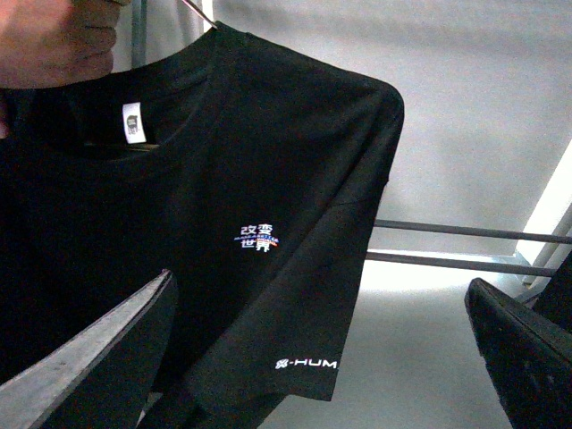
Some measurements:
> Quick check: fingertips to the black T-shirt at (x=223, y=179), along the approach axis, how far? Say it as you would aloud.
Eighteen centimetres
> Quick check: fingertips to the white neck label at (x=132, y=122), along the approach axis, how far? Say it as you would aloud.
Nineteen centimetres
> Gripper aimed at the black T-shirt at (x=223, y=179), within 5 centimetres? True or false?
False
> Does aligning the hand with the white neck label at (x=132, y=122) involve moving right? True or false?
False
